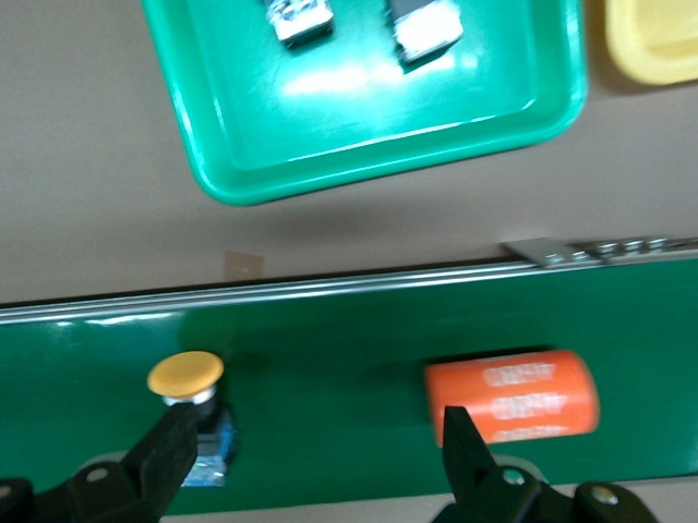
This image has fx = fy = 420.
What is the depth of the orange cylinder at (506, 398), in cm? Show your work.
Physical size ~ 9.1 cm
Edge pixels: (431, 408), (594, 388)
Size in the image = sqrt((594 - 431)**2 + (408 - 388)**2) = 164 px
Depth = focal length * physical size / size in the image = 420 * 9.1 / 164 = 23.3 cm
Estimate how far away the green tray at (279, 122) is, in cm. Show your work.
Physical size ~ 25.4 cm
Edge pixels: (172, 102), (582, 102)
Size in the image = 582 - 172 = 410 px
Depth = focal length * physical size / size in the image = 420 * 25.4 / 410 = 26.0 cm
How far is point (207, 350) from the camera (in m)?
0.251
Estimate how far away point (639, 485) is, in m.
0.361
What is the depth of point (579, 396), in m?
0.228
